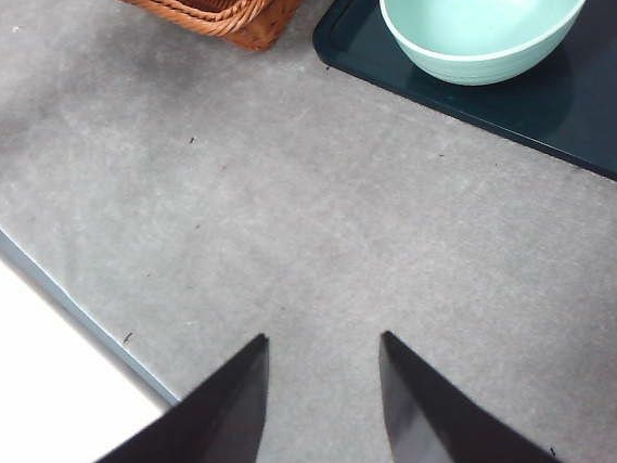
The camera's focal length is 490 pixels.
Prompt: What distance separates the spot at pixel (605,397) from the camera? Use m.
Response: The spot at pixel (605,397) sits about 0.242 m away.

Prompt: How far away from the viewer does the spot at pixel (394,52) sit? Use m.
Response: The spot at pixel (394,52) sits about 0.357 m away.

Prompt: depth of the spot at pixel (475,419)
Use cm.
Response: Roughly 8.0 cm.

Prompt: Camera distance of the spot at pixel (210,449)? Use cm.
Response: Roughly 7.8 cm.

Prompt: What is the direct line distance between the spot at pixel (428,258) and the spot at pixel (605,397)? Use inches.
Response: That's roughly 4.5 in.

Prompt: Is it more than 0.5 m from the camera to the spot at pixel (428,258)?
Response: No

